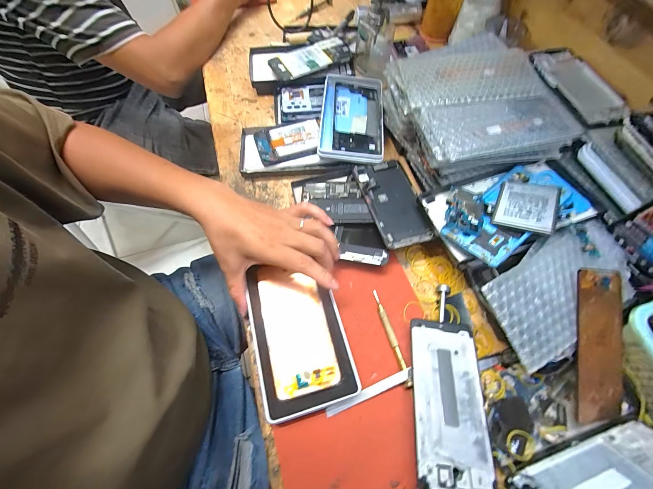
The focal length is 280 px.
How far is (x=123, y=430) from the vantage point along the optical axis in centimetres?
23.7

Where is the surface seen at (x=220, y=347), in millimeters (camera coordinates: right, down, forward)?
(-181, 176, 471)

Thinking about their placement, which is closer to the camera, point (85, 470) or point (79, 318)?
point (85, 470)

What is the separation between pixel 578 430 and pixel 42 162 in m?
0.625

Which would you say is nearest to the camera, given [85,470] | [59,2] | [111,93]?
[85,470]

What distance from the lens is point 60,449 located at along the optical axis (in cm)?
19.8

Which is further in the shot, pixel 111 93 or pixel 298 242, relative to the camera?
pixel 111 93

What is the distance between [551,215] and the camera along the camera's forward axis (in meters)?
0.308

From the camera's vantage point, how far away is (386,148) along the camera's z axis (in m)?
0.467

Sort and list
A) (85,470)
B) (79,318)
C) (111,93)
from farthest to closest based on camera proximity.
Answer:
1. (111,93)
2. (79,318)
3. (85,470)

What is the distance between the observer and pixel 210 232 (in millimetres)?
307

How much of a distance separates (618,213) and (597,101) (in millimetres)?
158

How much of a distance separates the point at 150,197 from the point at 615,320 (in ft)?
1.749

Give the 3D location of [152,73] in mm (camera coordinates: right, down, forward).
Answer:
(-308, -303, 488)

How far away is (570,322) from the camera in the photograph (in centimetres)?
27.9

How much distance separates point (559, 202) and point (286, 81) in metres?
0.454

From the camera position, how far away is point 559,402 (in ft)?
0.973

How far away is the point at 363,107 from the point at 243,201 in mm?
282

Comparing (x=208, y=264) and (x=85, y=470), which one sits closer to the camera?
(x=85, y=470)

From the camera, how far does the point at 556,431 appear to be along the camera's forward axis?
28.2 cm

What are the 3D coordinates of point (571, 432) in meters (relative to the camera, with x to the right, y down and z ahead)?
(0.250, 0.192, 0.281)

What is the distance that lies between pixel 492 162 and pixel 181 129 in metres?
0.688

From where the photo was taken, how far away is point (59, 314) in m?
0.232
